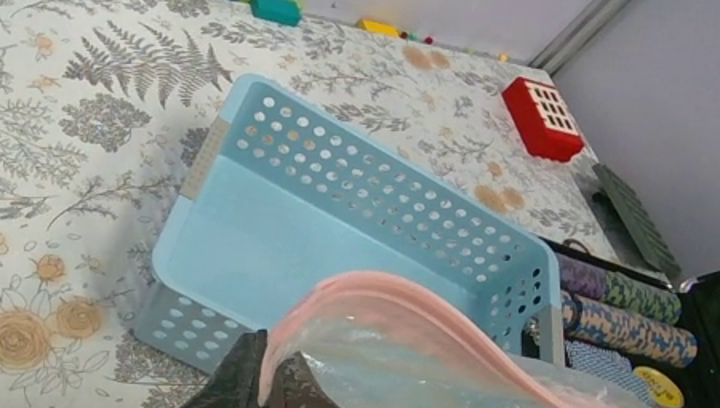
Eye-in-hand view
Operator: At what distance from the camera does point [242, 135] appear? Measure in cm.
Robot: Around 54.5 cm.
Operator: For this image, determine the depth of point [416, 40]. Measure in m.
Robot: Around 0.897 m.
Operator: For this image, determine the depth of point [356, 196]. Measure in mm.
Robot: Around 574 mm.
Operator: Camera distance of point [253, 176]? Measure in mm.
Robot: Around 569 mm.
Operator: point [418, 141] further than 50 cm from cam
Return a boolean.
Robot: True
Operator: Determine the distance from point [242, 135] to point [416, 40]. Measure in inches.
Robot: Around 16.3 in.
